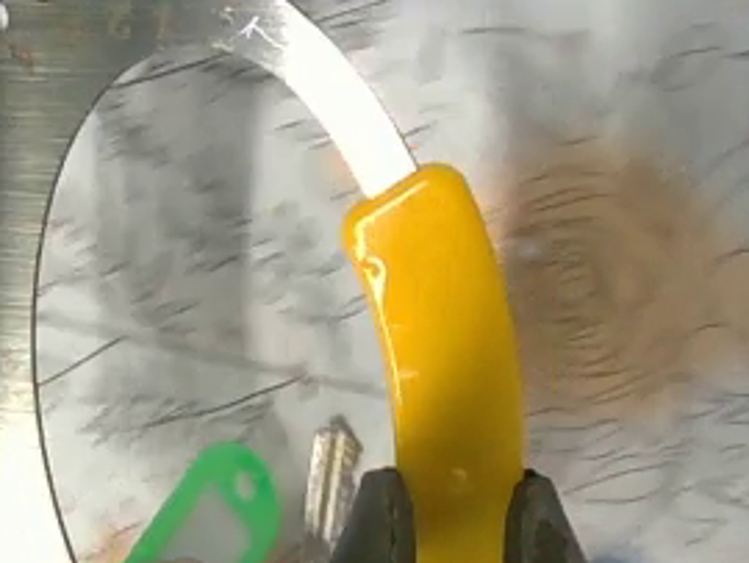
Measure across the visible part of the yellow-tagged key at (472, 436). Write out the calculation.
True size ≈ 1.6 cm
Edge pixels: (399, 447), (522, 429)
Apparent size = sqrt((522 - 399)^2 + (447 - 429)^2) = 124 px
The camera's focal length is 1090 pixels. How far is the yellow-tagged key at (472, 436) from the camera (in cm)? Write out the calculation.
Distance from the camera = focal length * true size / apparent size = 1090 * 1.6 / 124 = 14.1 cm
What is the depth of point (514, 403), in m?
0.14
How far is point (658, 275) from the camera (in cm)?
17.1
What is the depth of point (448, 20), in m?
0.17
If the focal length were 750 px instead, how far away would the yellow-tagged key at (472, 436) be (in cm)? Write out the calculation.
Distance from the camera = focal length * true size / apparent size = 750 * 1.6 / 124 = 9.7 cm
